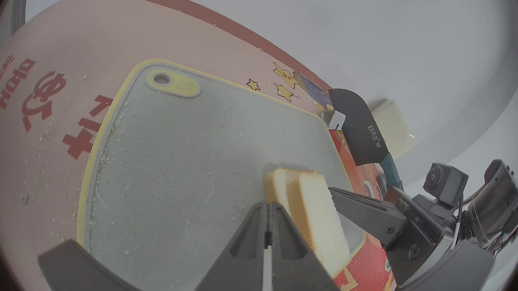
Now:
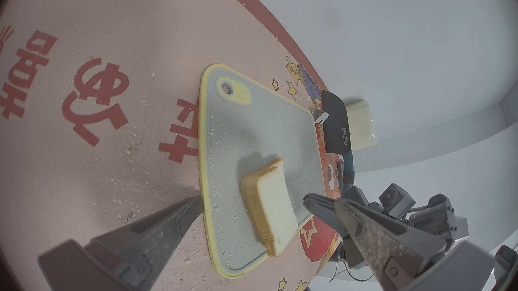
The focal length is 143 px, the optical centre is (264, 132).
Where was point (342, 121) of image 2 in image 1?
[366, 119]
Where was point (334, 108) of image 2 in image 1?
[350, 106]
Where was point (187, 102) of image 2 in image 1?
[106, 97]
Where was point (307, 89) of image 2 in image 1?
[311, 94]
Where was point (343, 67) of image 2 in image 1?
[351, 67]
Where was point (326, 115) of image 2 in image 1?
[342, 116]
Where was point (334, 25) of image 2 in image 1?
[321, 23]
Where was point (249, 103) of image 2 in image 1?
[196, 98]
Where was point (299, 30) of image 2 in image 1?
[288, 40]
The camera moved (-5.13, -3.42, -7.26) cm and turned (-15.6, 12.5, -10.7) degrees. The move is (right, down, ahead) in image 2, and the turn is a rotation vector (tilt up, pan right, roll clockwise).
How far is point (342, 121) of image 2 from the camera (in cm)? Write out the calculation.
In image 1: (366, 119)
Lens distortion: too large to triangulate
Depth by eye ≈ 32.1 cm
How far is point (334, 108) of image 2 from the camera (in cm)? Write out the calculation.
In image 1: (350, 106)
Lens distortion: too large to triangulate
Depth by eye ≈ 32.9 cm
